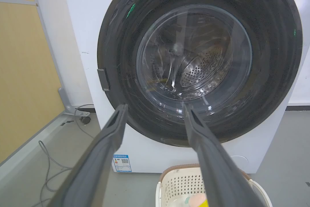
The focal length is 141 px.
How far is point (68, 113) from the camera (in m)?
1.037
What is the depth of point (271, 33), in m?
0.292
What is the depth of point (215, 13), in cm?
32.0
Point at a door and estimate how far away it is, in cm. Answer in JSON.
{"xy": [268, 72], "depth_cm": 33.4}
